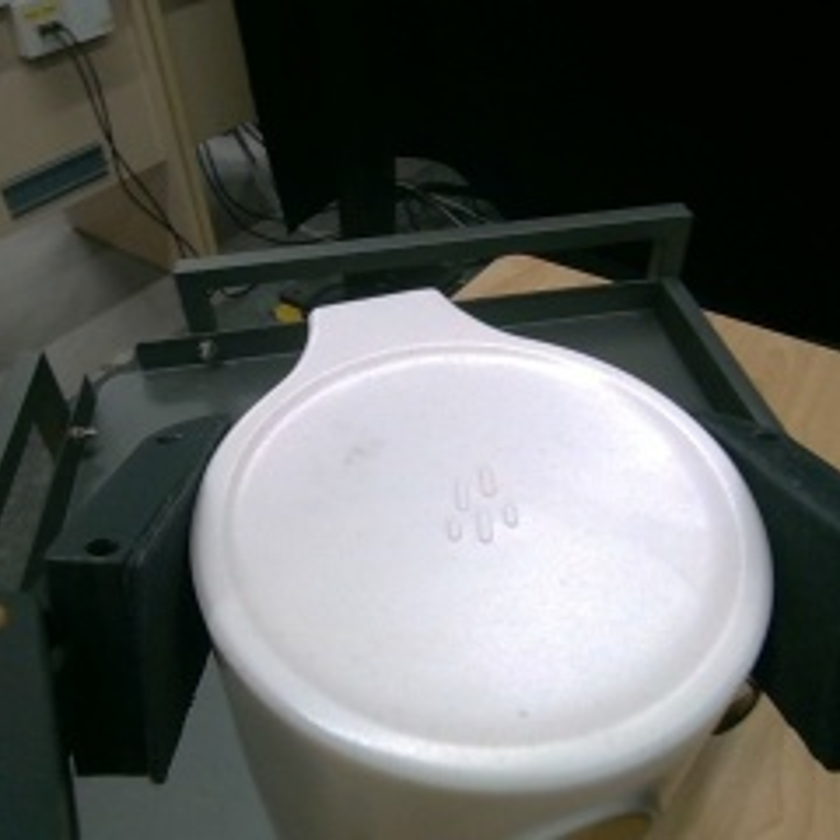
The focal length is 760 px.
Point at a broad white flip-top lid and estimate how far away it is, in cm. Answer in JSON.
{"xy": [484, 554], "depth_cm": 7.8}
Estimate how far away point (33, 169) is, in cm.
133.8
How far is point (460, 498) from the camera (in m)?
0.083
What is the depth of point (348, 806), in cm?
7.0
